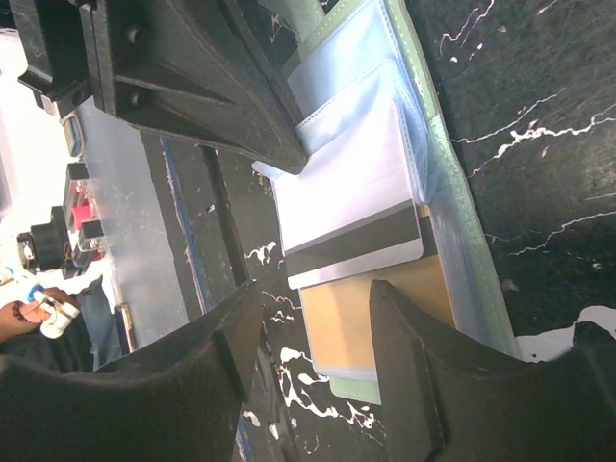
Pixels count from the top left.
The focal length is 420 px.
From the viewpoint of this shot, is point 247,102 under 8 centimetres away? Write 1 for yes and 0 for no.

0

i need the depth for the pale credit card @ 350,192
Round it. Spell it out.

sixteen centimetres

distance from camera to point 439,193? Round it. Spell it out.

fourteen centimetres

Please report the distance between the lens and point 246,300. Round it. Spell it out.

twelve centimetres

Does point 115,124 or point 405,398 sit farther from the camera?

point 115,124

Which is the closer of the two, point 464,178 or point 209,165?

point 464,178

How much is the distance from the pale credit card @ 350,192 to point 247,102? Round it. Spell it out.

five centimetres

